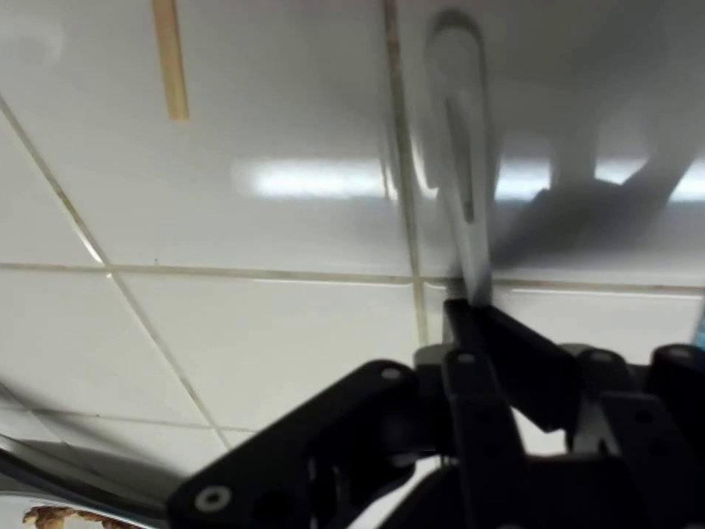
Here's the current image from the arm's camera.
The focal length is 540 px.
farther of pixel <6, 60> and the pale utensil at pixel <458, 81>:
pixel <6, 60>
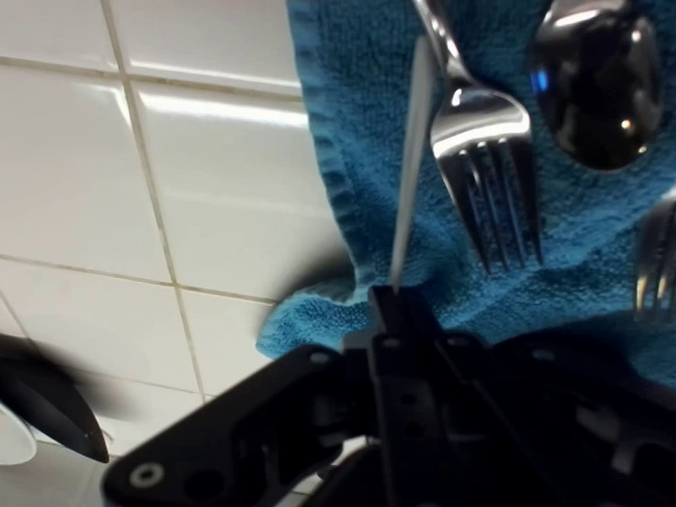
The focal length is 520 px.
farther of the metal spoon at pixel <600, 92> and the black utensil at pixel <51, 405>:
black utensil
